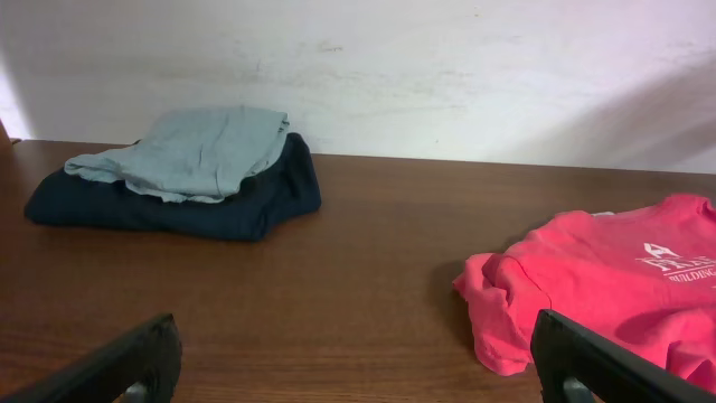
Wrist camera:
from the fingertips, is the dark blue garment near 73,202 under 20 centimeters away No.
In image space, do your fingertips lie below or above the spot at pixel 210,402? In the camera image, the fingertips are above the spot at pixel 210,402.
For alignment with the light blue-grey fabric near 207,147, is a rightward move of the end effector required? No.
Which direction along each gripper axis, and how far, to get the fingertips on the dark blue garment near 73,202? In the end effector's own frame, reaching the dark blue garment near 73,202 takes a move of 31.3 centimeters to the left, 10.2 centimeters down and 28.3 centimeters forward.
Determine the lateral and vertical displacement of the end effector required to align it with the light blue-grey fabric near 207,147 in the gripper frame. It's 18.0 centimeters to the left and 5.9 centimeters down.
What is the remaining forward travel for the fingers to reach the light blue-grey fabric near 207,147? Still 34.6 centimeters.
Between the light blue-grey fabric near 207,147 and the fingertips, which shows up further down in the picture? The fingertips are further down in the picture.
